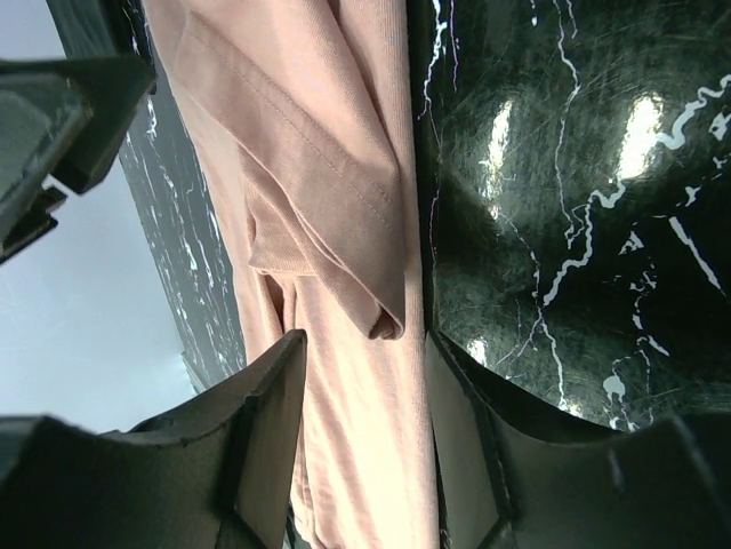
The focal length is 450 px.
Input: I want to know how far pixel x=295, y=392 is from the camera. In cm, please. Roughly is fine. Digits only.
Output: 12
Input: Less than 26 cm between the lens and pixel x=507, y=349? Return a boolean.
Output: True
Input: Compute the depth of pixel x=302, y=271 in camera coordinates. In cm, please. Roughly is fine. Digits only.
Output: 20
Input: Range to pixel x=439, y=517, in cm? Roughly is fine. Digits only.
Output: 23
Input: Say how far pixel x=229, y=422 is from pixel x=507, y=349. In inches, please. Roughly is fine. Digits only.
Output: 4
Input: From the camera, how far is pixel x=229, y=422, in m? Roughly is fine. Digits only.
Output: 0.07
